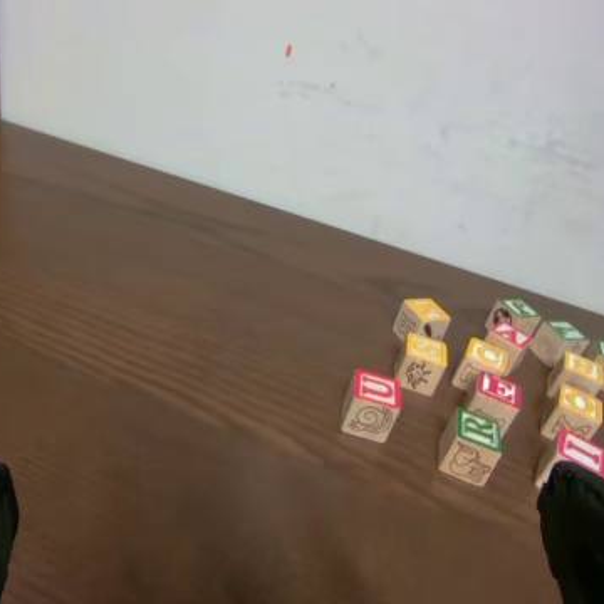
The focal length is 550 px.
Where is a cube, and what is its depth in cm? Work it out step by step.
Location: (468, 445)
Opposite edges: (457, 476), (484, 417)
Size in pixels = √((484 - 457)² + (476 - 417)²) = 65 px
Real size ≈ 4.0 cm
Distance from the camera = focal length × real size / size in pixels = 550 × 4.0 / 65 = 33.8 cm
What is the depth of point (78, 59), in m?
0.628
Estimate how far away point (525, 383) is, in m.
0.441
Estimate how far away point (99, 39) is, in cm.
61.0
